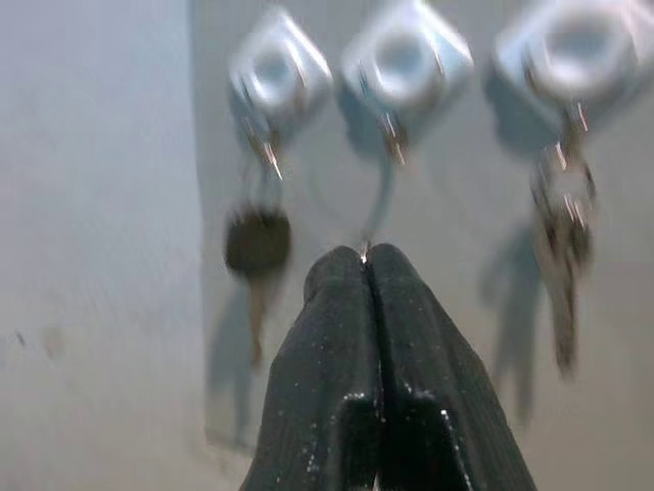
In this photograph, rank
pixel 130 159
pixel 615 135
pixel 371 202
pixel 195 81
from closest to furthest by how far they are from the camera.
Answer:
pixel 615 135 < pixel 371 202 < pixel 195 81 < pixel 130 159

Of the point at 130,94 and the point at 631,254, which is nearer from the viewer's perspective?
the point at 631,254

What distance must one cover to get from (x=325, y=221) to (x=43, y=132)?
21.9 cm

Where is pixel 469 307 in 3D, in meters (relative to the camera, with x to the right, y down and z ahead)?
(0.059, 0.027, 0.171)

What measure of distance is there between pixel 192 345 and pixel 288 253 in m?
0.095

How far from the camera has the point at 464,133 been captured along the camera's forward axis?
0.525 ft

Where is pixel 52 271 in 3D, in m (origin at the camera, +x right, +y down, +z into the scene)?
(-0.197, 0.022, 0.296)

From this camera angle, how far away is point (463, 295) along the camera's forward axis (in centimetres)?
17.1

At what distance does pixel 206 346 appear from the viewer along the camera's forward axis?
0.241 meters

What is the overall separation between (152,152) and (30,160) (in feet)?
0.393

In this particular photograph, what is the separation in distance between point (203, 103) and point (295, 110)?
5.7cm

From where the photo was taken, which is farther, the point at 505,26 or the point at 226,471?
the point at 226,471

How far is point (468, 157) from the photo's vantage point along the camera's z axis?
161 millimetres

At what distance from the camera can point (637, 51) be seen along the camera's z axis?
131 millimetres

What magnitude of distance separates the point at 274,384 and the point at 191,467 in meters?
0.246

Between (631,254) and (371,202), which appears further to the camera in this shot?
(371,202)

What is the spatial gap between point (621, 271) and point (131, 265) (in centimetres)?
25.3

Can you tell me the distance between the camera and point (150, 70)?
0.229 metres

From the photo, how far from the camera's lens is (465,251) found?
167 millimetres

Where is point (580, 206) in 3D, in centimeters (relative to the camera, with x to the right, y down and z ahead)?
(8.9, -1.2, 14.5)

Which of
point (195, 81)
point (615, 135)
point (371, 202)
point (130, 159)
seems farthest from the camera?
point (130, 159)

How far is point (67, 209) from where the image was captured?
0.914 feet

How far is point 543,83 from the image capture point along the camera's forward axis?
0.469 ft
